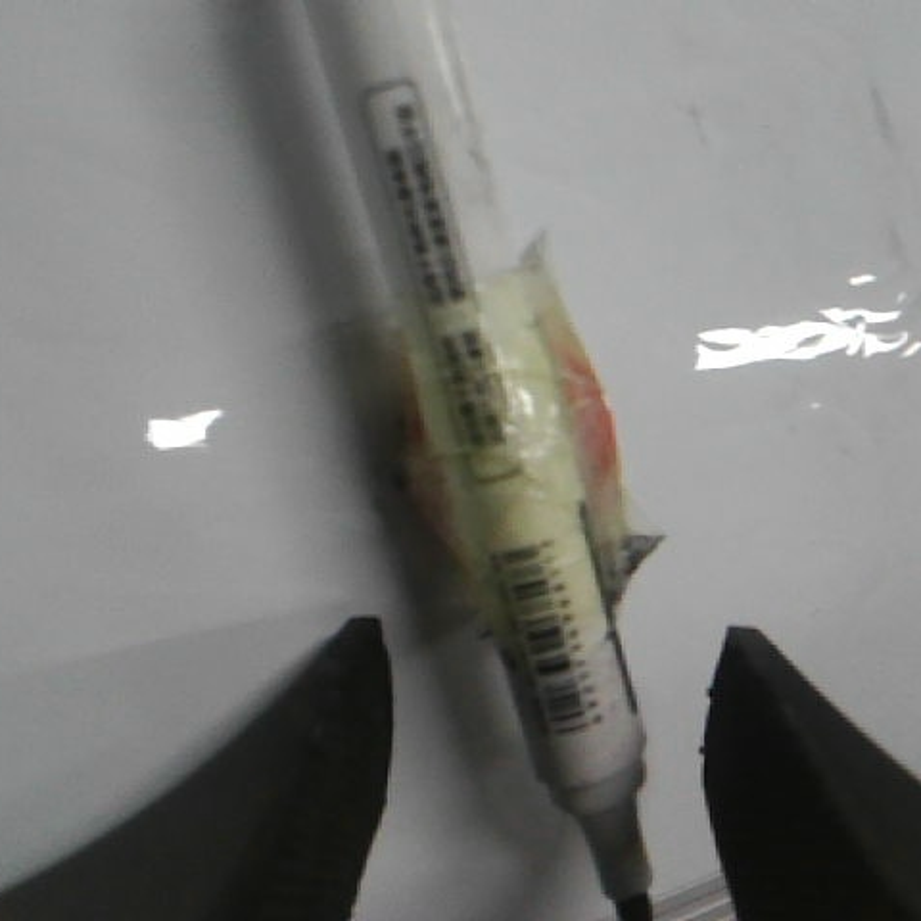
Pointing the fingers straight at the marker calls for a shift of 0.7 centimetres to the left and 3.6 centimetres up.
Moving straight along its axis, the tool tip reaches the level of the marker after 0.5 centimetres.
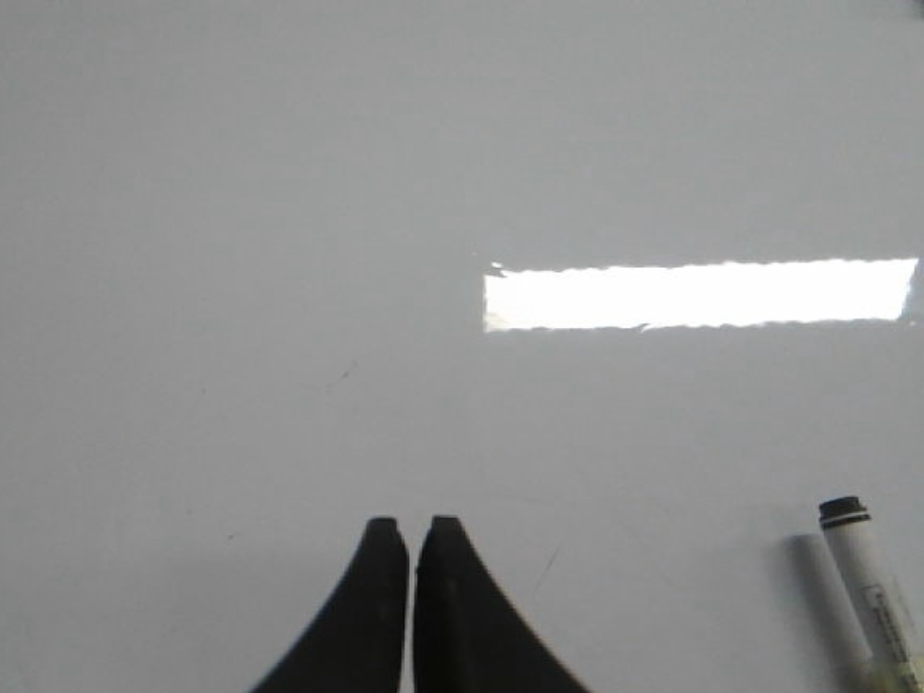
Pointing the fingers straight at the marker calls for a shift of 15.2 centimetres to the right and 9.7 centimetres down.
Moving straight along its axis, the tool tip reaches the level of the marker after 11.0 centimetres.
